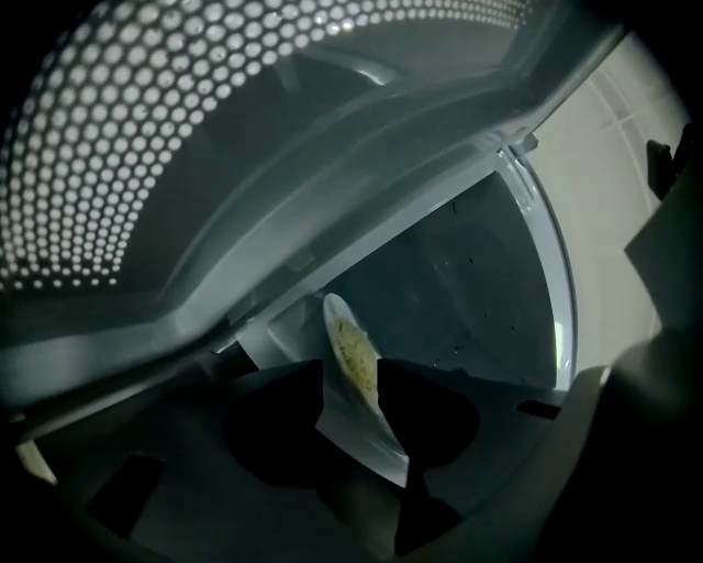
Let me know the depth of the spot at (x=263, y=348).
Answer: I'd estimate 9.1cm.
Where along the depth axis is the spot at (x=495, y=190), counting from the camera?
Answer: Close to 8.2cm.
What is the depth value of the spot at (x=368, y=318)?
Answer: 33.4cm, roughly.
Estimate how far from the lens the spot at (x=419, y=320) is.
Answer: The depth is 32.8cm.
In this picture, how far from the camera is the spot at (x=395, y=275)?
Answer: 32.3cm, roughly.
